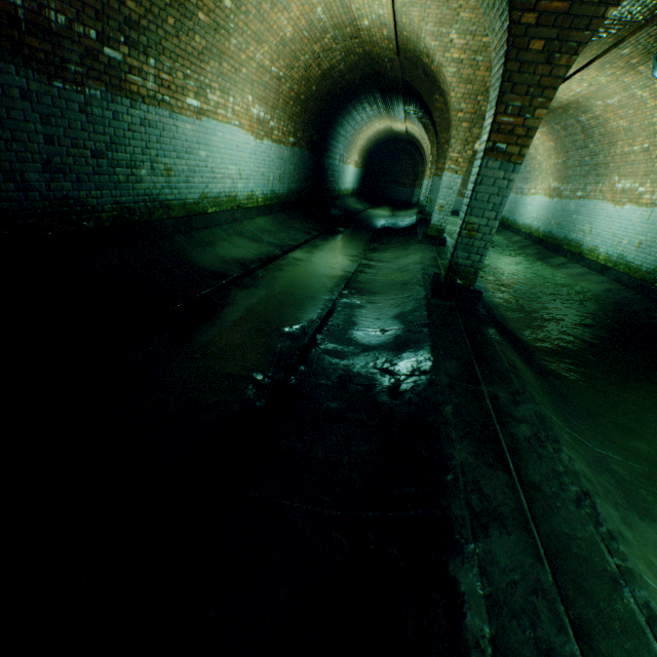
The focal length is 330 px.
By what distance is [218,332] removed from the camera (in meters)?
3.80

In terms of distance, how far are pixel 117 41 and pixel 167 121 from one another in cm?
114

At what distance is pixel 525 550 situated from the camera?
4.85 feet

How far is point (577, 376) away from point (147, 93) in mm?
6707

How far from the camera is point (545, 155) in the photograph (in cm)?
1432

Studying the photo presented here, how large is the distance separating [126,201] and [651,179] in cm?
1157

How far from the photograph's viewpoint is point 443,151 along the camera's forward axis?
12.4 meters

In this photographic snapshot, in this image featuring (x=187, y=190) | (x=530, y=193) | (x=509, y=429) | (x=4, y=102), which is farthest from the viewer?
(x=530, y=193)

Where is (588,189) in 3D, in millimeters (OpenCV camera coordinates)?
(8677, -4638, 10953)

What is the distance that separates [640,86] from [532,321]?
676 centimetres

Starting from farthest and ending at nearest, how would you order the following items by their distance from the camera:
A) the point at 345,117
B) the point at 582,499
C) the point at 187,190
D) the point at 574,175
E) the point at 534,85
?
the point at 345,117
the point at 574,175
the point at 187,190
the point at 534,85
the point at 582,499

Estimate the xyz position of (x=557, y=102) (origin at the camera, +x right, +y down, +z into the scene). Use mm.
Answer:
(6810, -6718, 9750)

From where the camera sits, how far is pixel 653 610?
133cm

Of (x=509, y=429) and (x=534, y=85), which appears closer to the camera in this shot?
(x=509, y=429)

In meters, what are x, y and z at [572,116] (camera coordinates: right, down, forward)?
(7.89, -6.86, 10.62)

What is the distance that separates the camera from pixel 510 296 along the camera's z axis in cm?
684

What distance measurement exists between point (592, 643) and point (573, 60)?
4.71m

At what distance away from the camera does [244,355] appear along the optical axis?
3439 millimetres

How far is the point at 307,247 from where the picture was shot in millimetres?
8477

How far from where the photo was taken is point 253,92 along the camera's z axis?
7.04 metres

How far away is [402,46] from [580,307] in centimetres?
746

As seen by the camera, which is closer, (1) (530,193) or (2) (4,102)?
(2) (4,102)

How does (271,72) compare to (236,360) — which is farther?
(271,72)
